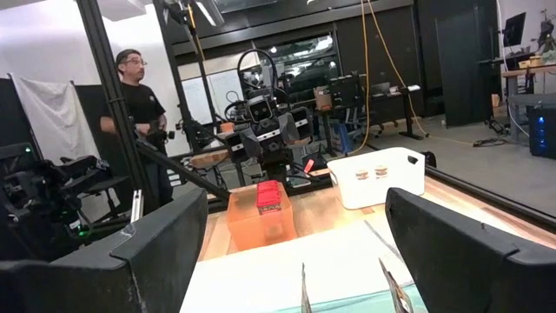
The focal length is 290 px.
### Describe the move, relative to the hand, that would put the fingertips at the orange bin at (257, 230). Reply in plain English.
The three-part move needed to put the fingertips on the orange bin is 1.9 inches to the left, 10.2 inches down and 13.5 inches forward.

